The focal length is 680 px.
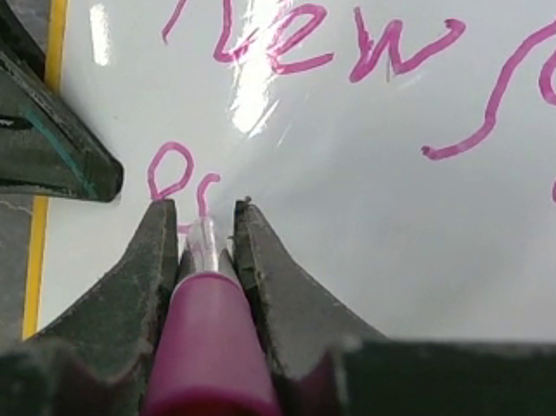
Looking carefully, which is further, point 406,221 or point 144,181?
point 144,181

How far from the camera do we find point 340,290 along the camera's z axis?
0.21m

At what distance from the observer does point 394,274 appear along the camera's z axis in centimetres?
20.1

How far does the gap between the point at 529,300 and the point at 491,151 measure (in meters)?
0.04

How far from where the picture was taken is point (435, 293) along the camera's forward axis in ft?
0.65

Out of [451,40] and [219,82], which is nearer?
[451,40]

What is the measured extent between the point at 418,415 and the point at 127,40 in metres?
0.19

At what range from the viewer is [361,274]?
0.669 feet

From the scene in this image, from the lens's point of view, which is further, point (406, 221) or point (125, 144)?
point (125, 144)

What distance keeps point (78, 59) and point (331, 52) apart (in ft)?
0.28

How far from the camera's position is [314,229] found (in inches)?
8.04

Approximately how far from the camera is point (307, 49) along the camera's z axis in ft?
0.62

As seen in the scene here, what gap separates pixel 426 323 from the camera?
7.97 inches

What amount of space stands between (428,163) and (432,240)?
0.071 ft

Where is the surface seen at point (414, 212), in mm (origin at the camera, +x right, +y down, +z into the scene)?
(38, 1, 193)

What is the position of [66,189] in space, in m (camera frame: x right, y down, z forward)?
(-0.069, -0.006, 0.217)

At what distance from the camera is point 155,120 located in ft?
0.70

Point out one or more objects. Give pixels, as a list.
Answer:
- marker (206,389)
